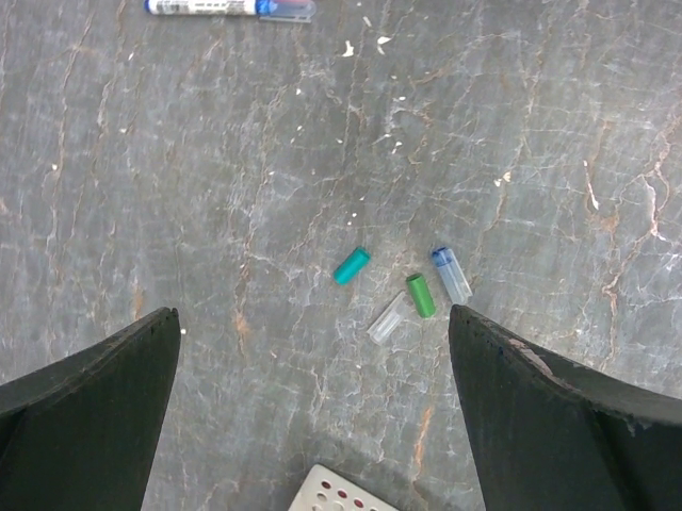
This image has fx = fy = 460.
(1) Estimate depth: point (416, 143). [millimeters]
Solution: Point (416, 143) lies at roughly 332 millimeters from the camera.
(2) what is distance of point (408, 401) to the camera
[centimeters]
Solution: The distance from the camera to point (408, 401) is 36.9 centimeters.
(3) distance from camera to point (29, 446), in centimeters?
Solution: Point (29, 446) is at a depth of 6.8 centimeters.
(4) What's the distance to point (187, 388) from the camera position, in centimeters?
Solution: Looking through the camera, point (187, 388) is about 40.9 centimeters away.
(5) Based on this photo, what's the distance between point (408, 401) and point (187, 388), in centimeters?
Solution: A straight line from point (408, 401) to point (187, 388) would be 19.7 centimeters long.
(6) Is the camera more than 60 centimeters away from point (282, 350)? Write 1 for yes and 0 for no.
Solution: 0
